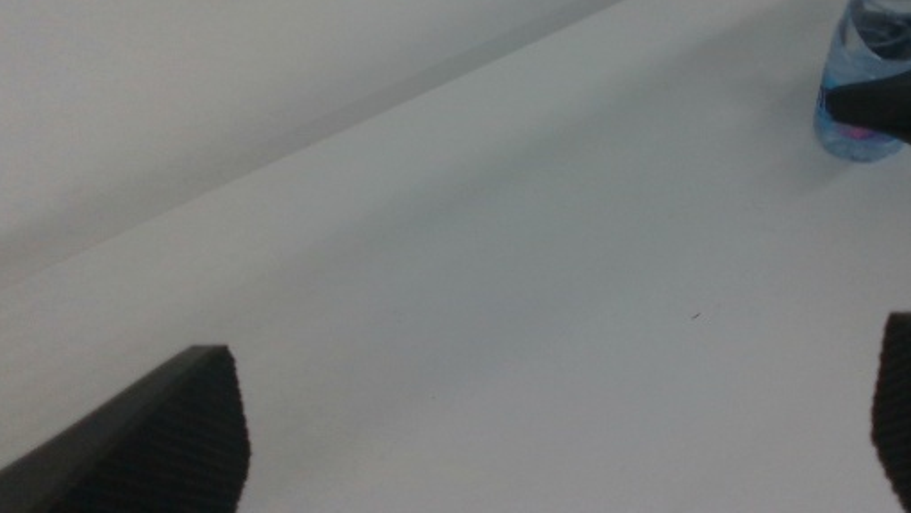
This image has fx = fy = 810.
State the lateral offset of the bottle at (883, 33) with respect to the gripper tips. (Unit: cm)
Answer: Right: 21.3 centimeters
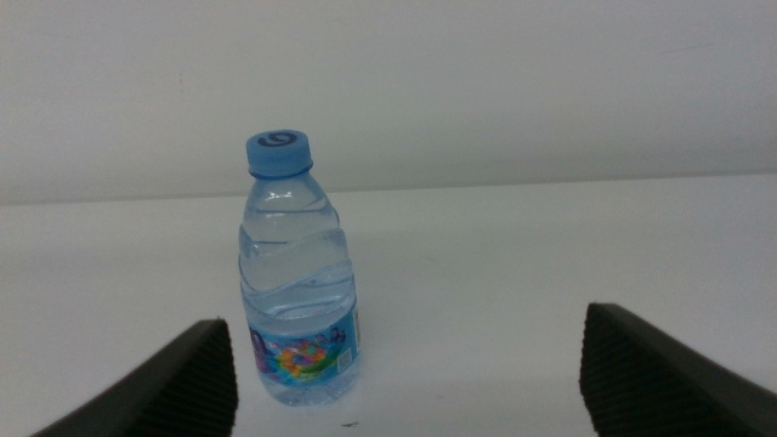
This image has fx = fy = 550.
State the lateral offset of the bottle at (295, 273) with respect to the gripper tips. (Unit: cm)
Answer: Left: 5.5 centimeters
